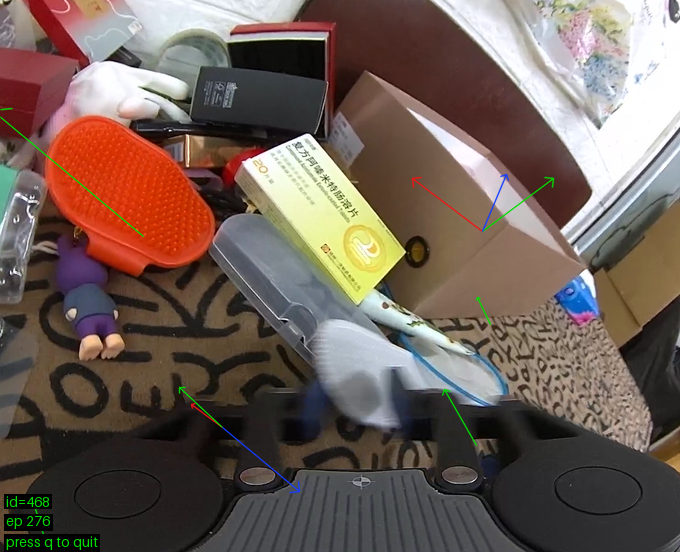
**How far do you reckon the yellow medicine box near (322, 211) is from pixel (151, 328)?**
approx 13.1 cm

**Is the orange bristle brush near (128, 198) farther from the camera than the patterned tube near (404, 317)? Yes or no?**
no

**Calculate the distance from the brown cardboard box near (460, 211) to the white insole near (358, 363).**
Best guess: 15.8 cm.

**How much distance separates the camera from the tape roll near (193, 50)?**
It's roughly 27.5 cm from the lens.

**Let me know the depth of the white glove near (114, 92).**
It's 17.7 cm away.

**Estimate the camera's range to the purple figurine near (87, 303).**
Its depth is about 12.6 cm.

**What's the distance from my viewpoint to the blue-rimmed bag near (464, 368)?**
The camera is 24.6 cm from the blue-rimmed bag near (464, 368).

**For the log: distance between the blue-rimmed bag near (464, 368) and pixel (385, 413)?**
~13.6 cm

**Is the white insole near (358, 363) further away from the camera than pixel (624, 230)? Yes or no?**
no

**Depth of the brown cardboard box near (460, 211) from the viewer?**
24.6 cm from the camera.

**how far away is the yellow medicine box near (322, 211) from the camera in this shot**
Around 22.8 cm.

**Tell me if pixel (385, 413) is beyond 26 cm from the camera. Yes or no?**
no

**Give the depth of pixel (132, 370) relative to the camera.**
It's roughly 13.8 cm from the lens.

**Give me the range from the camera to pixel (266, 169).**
It's about 21.6 cm away.

